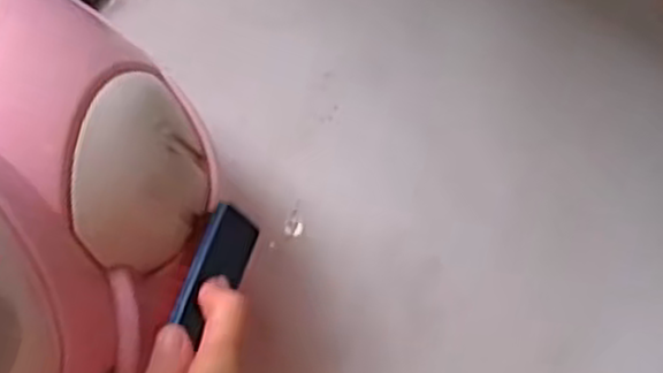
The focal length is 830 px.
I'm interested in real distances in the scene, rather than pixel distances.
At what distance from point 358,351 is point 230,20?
217mm

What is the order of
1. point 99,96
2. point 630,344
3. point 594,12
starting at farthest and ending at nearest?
point 594,12
point 630,344
point 99,96

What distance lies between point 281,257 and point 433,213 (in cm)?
9.7

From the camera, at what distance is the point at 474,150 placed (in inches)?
20.65

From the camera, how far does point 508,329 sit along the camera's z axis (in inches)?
19.84

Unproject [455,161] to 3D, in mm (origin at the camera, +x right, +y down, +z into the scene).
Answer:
(78, -16, 524)

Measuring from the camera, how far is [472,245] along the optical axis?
0.516 meters

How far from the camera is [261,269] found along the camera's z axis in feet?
1.700

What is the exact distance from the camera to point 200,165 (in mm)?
429

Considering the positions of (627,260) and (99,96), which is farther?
(627,260)

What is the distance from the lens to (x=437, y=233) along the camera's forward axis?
519mm

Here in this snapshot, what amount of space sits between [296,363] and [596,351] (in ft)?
0.608

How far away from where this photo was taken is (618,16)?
532 mm

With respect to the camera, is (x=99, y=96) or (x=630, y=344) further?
(x=630, y=344)

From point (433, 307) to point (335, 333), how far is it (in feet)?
0.204

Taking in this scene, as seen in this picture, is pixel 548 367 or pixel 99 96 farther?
pixel 548 367

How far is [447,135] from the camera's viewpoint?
52.7 cm

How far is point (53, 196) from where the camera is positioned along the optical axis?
380 mm

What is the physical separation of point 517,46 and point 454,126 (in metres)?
0.067

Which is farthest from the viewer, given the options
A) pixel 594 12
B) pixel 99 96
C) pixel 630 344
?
pixel 594 12

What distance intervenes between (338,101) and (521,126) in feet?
0.378

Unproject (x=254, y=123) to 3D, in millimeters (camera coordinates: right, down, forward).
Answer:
(-43, -37, 532)

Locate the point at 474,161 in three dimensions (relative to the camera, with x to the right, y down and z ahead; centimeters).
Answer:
(9.1, -1.6, 52.4)
